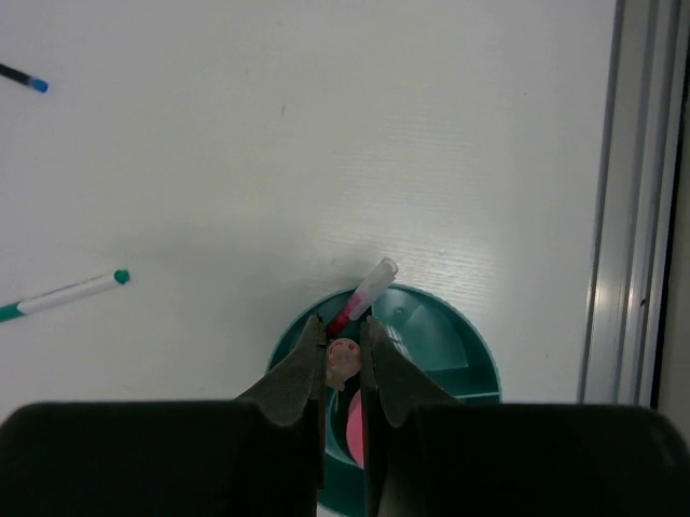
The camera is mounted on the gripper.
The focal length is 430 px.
In camera coordinates, the spot at column 422, row 176 has a depth of 35.6 cm.
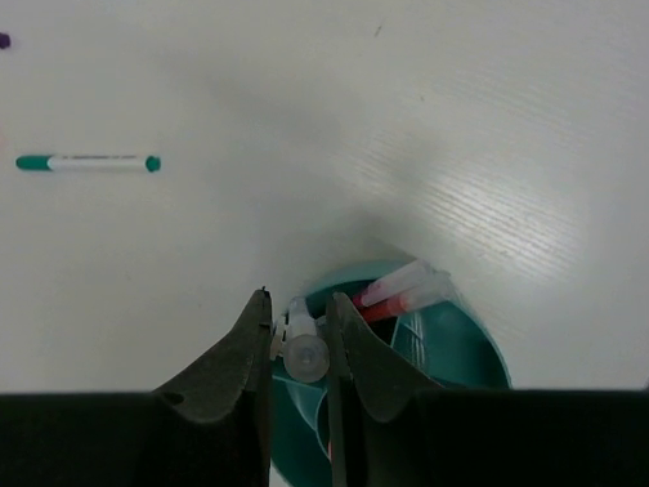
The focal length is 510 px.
In camera coordinates, the spot at column 367, row 32 has a depth of 35.4 cm.
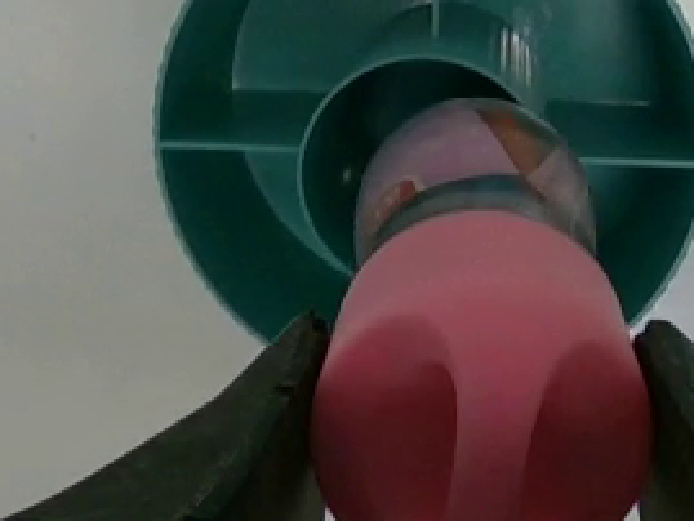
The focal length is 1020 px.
In camera coordinates, the spot at column 29, row 34 has a depth of 37.1 cm.
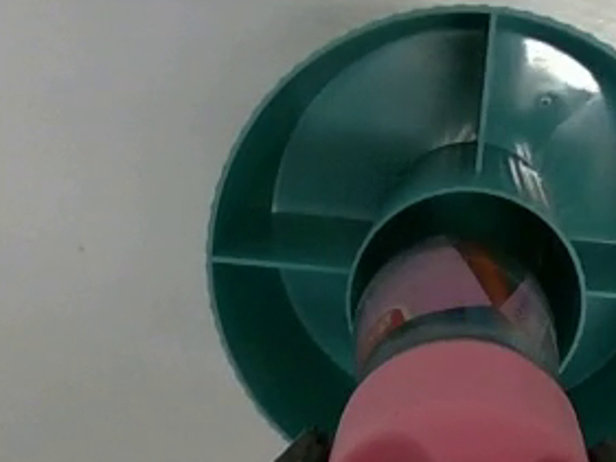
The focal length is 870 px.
In camera coordinates, the spot at column 546, row 154 has a depth of 27.8 cm.
